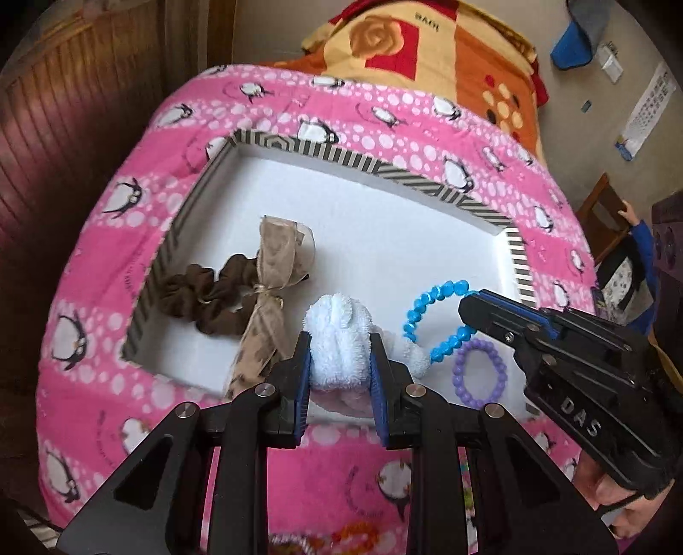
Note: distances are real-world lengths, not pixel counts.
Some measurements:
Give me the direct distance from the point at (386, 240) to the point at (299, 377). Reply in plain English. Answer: Close to 0.178 metres.
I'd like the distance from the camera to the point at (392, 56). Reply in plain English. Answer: Estimated at 0.323 metres.
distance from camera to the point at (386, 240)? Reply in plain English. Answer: Roughly 0.239 metres.
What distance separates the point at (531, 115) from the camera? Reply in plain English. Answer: The depth is 0.387 metres.
